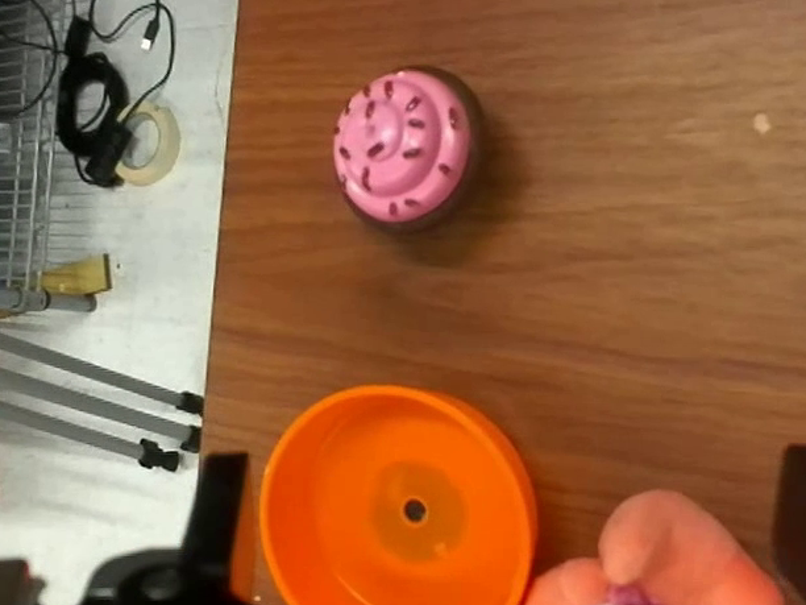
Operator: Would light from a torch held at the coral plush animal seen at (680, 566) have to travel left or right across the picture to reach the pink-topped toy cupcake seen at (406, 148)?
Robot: left
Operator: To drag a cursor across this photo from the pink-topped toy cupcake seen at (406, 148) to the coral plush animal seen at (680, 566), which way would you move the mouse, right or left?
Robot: right
